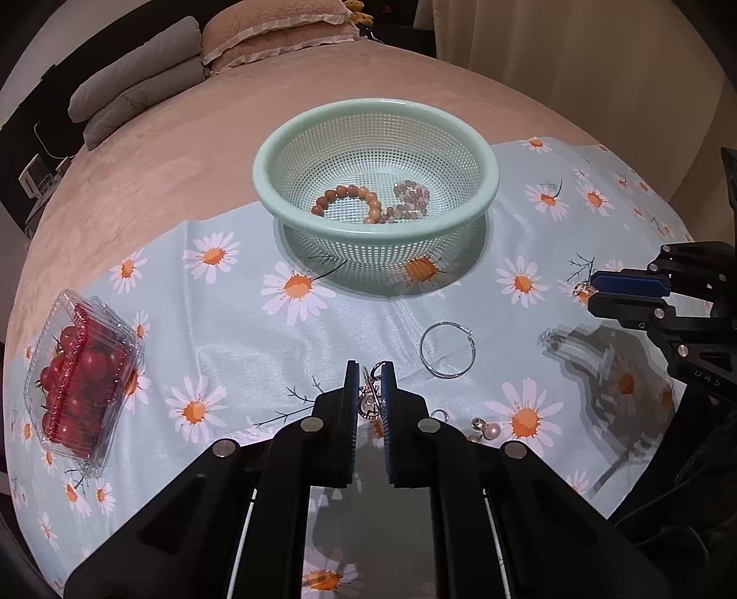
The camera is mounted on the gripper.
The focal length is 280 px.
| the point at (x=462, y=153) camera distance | 9.6 inches |
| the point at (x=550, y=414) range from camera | 6.8 inches |
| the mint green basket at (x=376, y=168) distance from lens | 12.1 inches |
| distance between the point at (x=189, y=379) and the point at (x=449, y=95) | 24.6 inches |
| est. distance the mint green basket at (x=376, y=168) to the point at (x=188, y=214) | 9.1 inches |
